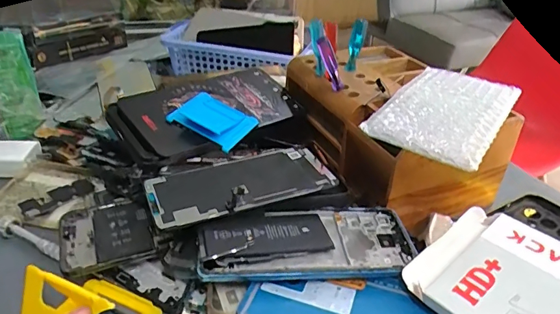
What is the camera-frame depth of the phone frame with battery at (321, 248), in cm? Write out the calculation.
Opposite edges: (198, 251), (413, 243)
True span across the view ~ 16.4 cm
Span in the image = sqrt((413 - 198)**2 + (251 - 243)**2) = 215 px
Focal length ~ 450 px
Depth = focal length * true span / span in the image = 450 * 16.4 / 215 = 34.3 cm
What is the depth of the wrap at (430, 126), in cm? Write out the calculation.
Opposite edges: (360, 123), (480, 164)
True span across the view ~ 10.9 cm
Span in the image = sqrt((480 - 360)**2 + (164 - 123)**2) = 127 px
Depth = focal length * true span / span in the image = 450 * 10.9 / 127 = 38.6 cm
